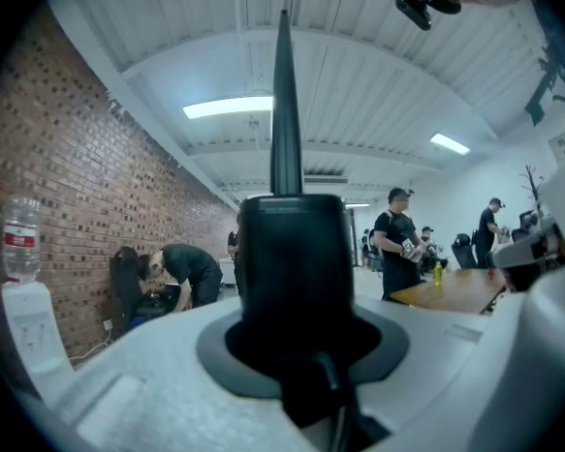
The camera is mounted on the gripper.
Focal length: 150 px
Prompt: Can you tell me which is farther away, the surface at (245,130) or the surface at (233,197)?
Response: surface at (233,197)

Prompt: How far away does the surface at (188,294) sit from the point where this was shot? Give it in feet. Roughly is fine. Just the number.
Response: 3

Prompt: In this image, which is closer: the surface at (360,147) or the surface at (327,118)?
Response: surface at (327,118)

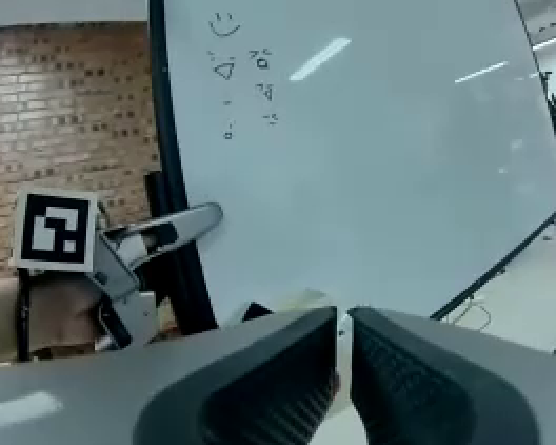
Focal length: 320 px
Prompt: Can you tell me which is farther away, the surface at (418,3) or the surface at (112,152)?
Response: surface at (112,152)

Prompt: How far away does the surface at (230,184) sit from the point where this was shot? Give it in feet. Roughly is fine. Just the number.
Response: 1

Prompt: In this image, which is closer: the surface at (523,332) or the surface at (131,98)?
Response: surface at (523,332)

